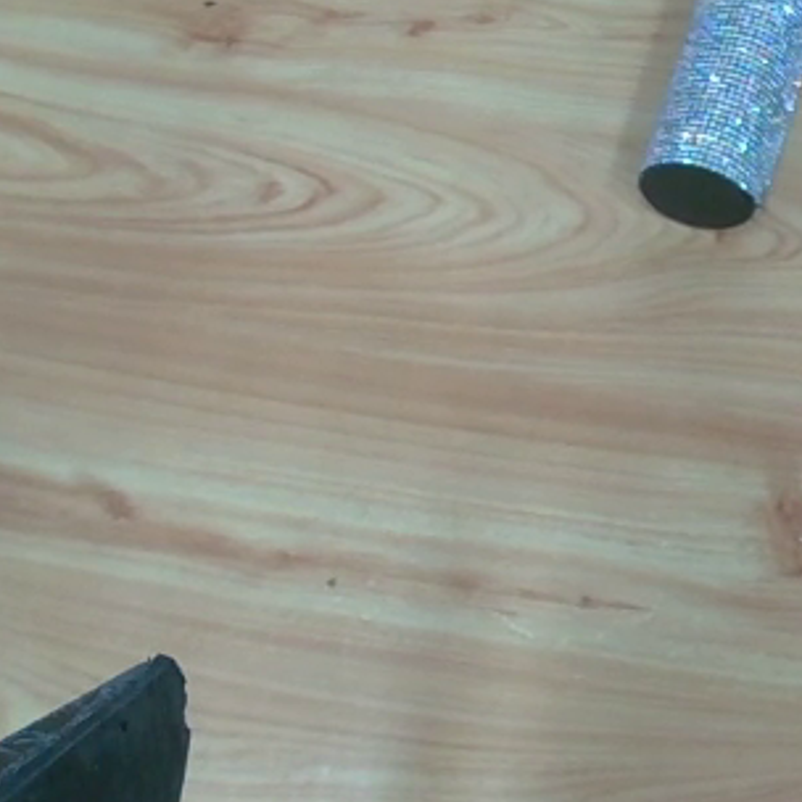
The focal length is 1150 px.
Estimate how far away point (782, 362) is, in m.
0.365
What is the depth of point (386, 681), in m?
0.344
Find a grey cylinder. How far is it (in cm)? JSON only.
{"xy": [758, 14], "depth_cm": 34.9}
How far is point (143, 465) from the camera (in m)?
0.356
